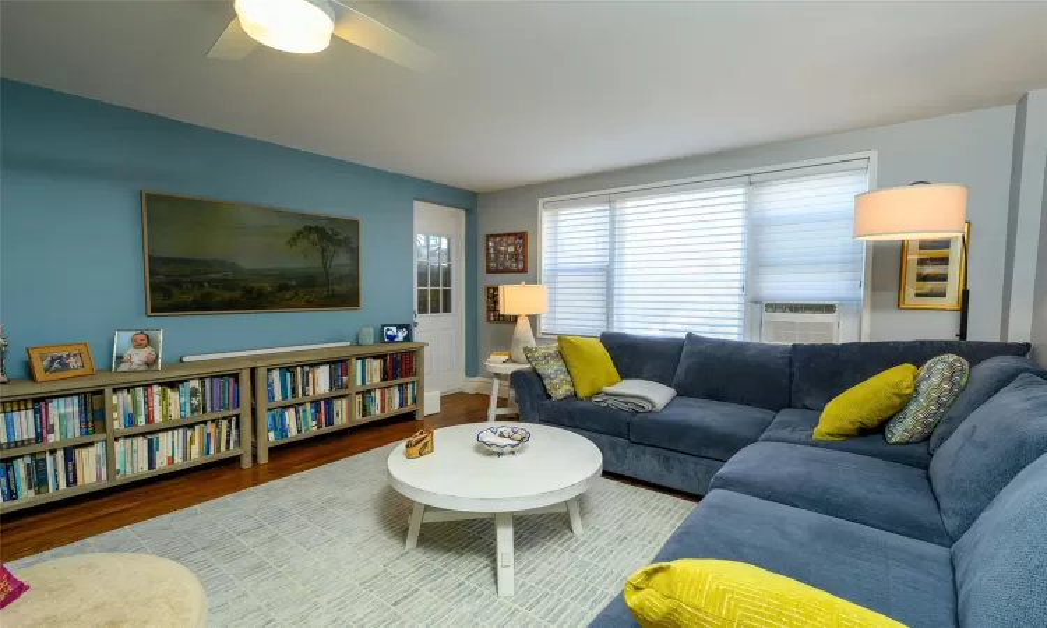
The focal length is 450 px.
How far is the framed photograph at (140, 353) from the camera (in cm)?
288.7
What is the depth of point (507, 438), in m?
2.264
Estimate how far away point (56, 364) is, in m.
2.570
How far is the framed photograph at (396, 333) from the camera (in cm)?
433.2
